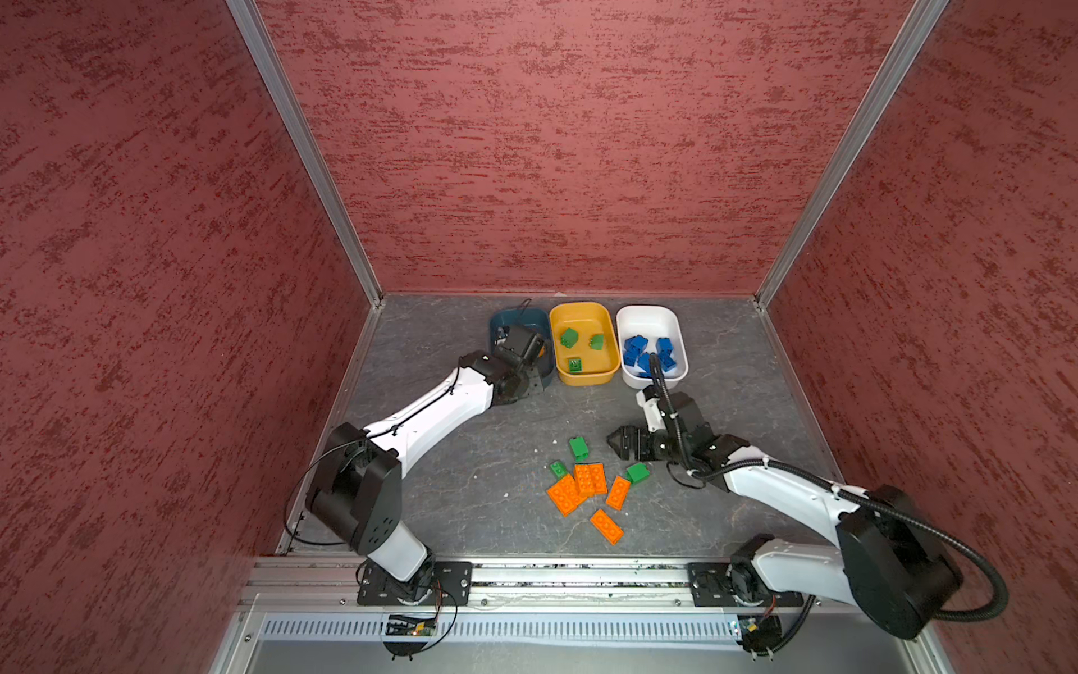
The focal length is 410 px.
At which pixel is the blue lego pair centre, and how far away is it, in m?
(633, 347), 1.049 m
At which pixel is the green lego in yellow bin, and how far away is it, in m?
(570, 337), 1.117 m
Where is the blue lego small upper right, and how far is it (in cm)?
(664, 345), 108.9 cm
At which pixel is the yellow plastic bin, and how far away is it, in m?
(585, 333), 1.133 m
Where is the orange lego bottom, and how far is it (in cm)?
(601, 519), 83.1 cm
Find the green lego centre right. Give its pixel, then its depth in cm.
(580, 449), 90.5 cm
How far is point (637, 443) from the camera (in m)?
0.776
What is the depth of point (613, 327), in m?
1.077
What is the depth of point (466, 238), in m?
1.108
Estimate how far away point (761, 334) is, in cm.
115.0
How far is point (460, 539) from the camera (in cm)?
81.4
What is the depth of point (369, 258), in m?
1.180
